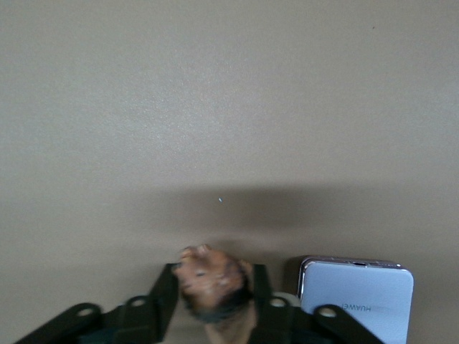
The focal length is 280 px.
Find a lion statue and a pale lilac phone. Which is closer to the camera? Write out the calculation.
Lion statue: at (209, 283), depth ≈ 13.7 cm
Pale lilac phone: at (355, 302), depth ≈ 19.4 cm
Depths: 13.7 < 19.4
Closer: lion statue
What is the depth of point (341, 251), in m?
0.20
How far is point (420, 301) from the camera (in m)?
0.20
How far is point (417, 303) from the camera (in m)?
0.20
